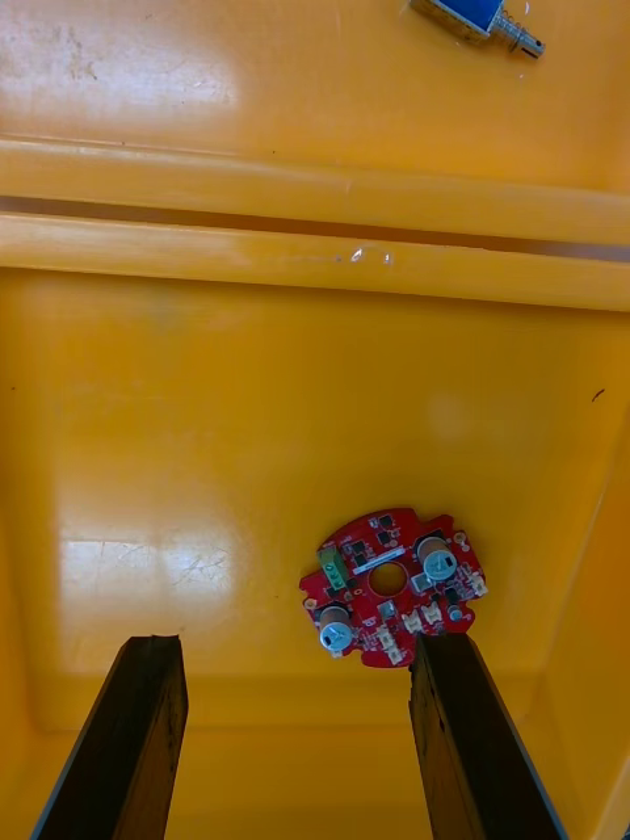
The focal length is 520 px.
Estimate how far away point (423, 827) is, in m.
0.283
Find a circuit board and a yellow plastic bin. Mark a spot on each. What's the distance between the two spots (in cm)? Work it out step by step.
Circuit board: at (433, 579), depth ≈ 24.8 cm
Yellow plastic bin: at (223, 295), depth ≈ 21.5 cm
Difference across the image ≈ 16.1 cm
Depth difference = 24.8 - 21.5 = 3.3 cm
Distance = √(difference across the image² + depth difference²) = √(16.1² + 3.3²) = 16.4 cm
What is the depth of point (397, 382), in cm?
23.5
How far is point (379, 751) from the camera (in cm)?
30.9
